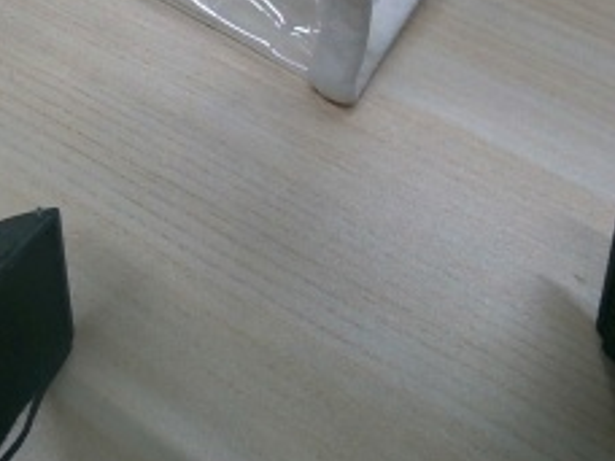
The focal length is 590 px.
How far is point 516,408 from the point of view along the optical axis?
0.096 m

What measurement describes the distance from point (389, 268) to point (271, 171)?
2.9cm

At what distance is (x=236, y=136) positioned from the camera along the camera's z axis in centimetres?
11.5

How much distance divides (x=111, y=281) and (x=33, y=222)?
1.22 inches

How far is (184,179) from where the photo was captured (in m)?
0.111

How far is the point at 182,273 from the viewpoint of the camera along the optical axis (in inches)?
4.06

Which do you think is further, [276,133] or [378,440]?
[276,133]

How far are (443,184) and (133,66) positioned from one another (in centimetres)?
6.9

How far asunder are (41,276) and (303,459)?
0.156 ft

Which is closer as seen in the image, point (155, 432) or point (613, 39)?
point (155, 432)

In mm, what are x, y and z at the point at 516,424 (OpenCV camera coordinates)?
(33, 30, 95)

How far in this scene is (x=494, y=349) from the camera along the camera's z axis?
10.0 cm

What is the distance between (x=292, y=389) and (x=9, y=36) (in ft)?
0.320

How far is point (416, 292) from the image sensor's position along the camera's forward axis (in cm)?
10.3

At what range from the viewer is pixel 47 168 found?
111mm

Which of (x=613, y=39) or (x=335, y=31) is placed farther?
(x=613, y=39)

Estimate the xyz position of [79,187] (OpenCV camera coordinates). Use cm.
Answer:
(-4.3, -0.8, 10.9)

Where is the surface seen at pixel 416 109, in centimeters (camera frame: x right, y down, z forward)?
(2.2, -2.5, 12.0)

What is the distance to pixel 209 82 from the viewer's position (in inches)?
4.75

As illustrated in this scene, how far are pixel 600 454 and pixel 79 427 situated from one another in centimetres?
8.1

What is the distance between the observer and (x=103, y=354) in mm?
97
